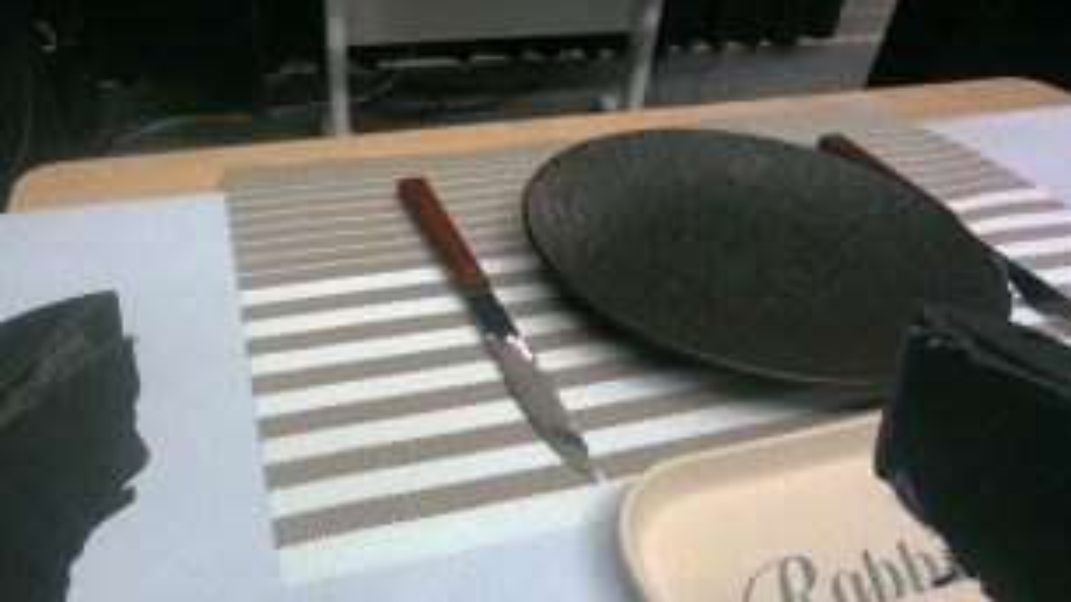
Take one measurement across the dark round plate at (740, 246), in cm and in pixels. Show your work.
Physical size ≈ 20.0 cm
Edges: (527, 201), (1005, 311)
Apparent size = sqrt((1005 - 527)^2 + (311 - 201)^2) = 490 px
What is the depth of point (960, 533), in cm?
7.4
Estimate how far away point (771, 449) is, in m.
0.253
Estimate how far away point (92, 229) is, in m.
0.371
